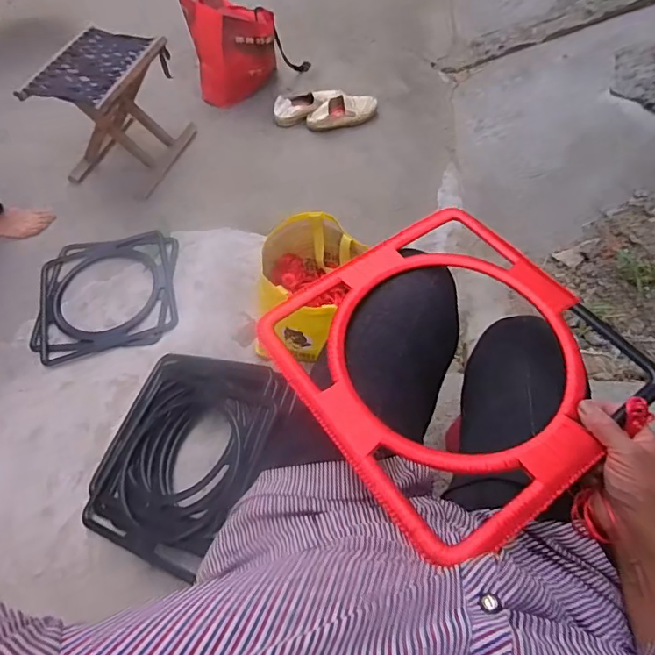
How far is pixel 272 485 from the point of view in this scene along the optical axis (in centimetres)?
51.1

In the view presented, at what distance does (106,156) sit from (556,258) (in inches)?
50.16

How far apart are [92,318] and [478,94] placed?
1319 mm

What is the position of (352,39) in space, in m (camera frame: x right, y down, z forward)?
(0.085, -0.965, 1.607)

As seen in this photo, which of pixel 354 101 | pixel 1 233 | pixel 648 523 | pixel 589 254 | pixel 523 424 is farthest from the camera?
pixel 354 101

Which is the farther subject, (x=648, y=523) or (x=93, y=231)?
(x=93, y=231)

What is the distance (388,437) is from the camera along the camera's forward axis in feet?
1.633

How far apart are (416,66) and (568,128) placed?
587 millimetres

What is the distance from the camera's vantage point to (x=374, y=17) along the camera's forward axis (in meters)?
1.701

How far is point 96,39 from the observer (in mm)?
1275

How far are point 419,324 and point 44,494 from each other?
0.845 meters

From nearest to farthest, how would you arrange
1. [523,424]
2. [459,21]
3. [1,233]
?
1. [523,424]
2. [1,233]
3. [459,21]

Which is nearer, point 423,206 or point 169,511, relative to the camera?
point 169,511

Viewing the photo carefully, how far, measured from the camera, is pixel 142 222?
1.399 metres

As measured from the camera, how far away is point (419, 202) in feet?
4.506

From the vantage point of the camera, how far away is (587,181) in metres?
1.248

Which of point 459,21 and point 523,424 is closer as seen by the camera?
point 523,424

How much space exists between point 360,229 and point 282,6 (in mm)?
969

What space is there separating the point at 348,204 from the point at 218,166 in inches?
15.76

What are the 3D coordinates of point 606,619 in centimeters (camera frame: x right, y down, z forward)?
(23.5, 24.4, 44.5)

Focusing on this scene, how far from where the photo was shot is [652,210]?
1165mm

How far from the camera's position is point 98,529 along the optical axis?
0.969 meters

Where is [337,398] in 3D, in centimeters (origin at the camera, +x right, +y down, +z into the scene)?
(1.0, 7.1, 52.3)
